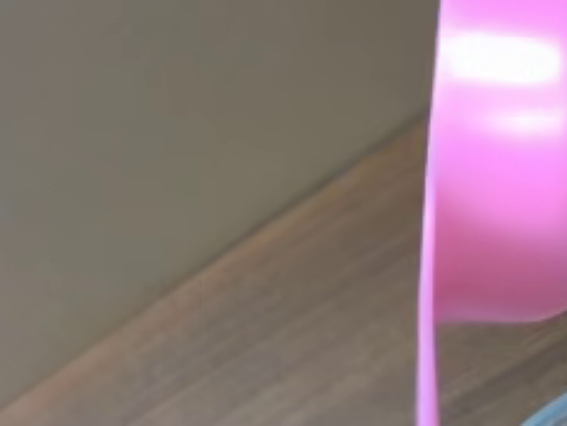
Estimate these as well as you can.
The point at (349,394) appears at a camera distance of 0.548 meters.
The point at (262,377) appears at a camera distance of 0.603 meters.
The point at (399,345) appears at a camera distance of 0.543 meters.
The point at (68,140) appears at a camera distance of 0.579 meters.
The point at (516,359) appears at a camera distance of 0.483 meters.
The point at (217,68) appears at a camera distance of 0.562 meters.
